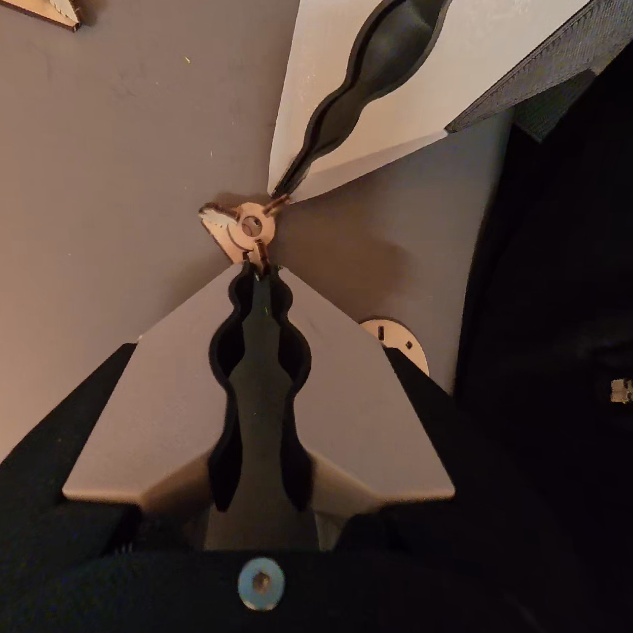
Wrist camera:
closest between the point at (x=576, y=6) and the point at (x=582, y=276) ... The point at (x=576, y=6)
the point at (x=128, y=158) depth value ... 13.4 cm
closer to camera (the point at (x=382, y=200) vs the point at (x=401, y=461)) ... The point at (x=401, y=461)
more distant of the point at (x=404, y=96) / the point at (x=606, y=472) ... The point at (x=606, y=472)
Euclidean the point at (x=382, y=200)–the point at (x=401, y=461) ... 14.2 cm
